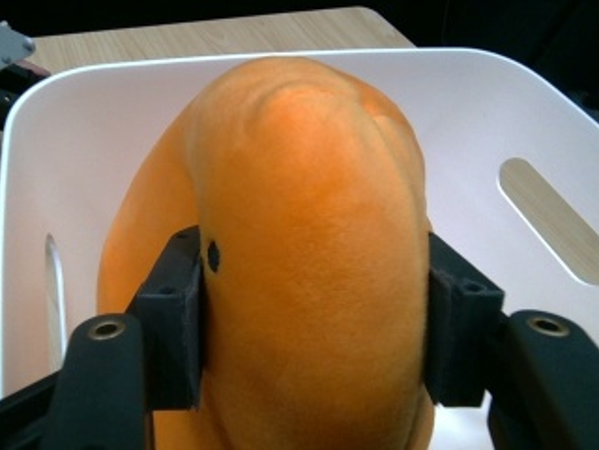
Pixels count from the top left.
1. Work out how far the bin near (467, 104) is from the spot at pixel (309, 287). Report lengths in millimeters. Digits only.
226
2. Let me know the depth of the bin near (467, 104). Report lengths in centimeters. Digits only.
25.3
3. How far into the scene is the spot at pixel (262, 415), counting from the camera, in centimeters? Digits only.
7.3
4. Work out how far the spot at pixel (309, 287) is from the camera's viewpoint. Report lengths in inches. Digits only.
2.6
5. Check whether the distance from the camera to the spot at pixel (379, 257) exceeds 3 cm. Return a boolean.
True
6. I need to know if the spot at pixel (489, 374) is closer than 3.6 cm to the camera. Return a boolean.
False
